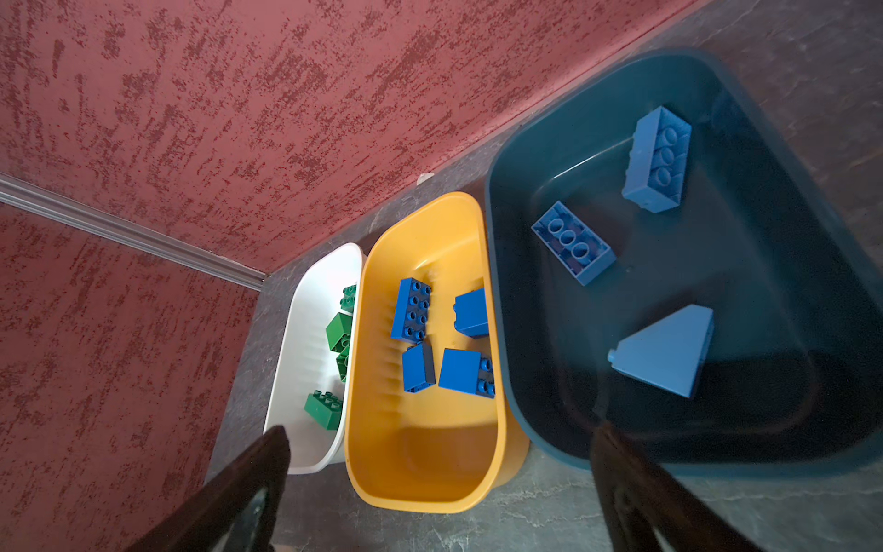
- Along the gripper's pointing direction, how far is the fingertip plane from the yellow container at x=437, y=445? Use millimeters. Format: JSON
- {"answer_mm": 126}
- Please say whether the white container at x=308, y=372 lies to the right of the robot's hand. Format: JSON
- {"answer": false}
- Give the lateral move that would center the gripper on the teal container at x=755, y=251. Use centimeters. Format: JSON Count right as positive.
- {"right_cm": 19.7}
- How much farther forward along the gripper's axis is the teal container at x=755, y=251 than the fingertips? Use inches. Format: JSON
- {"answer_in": 4.3}
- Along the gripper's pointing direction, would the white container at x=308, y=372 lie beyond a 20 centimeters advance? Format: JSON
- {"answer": true}
